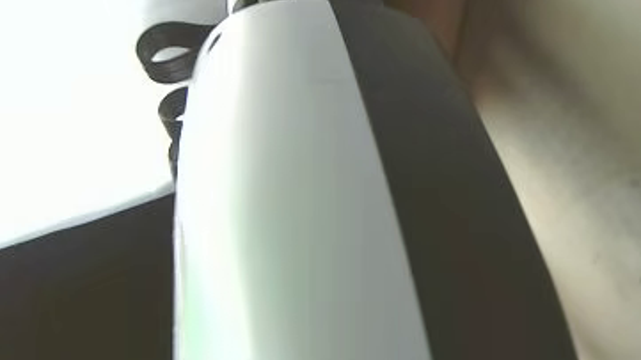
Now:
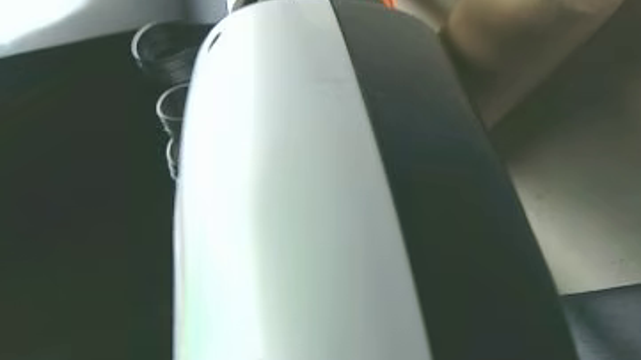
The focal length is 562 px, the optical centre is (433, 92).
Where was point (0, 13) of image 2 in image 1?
[148, 169]
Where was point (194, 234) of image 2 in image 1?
on the gripper
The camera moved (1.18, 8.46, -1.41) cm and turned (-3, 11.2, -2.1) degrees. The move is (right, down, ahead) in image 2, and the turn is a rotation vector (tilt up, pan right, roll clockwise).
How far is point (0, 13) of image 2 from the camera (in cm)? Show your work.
In image 1: (148, 169)
Lens distortion: too large to triangulate
Depth by eye ≈ 38.7 cm
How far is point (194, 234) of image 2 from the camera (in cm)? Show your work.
In image 1: it moves with the camera, so can't triangulate
Depth by eye ≈ 6.3 cm
